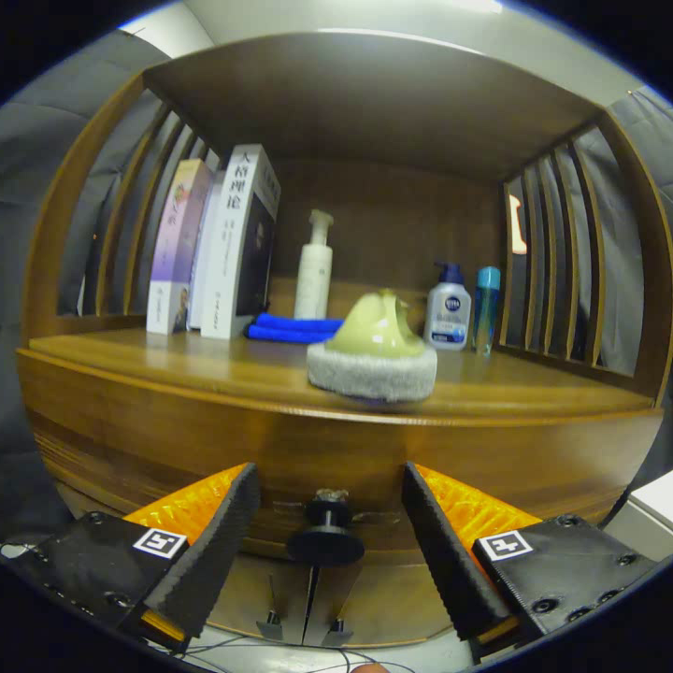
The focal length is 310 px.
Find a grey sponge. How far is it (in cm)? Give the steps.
Position in the image: (393, 379)
Opposite edges: (308, 370), (435, 375)
Span in the image = √((435 - 308)² + (375 - 370)²) = 127 px
True span ≈ 6.7 cm
Depth = focal length · true span / span in the image = 310 · 6.7 / 127 = 16.4 cm
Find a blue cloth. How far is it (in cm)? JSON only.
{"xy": [268, 321], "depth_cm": 33.9}
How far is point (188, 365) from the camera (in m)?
0.179
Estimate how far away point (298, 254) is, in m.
0.492
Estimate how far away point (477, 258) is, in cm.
48.8
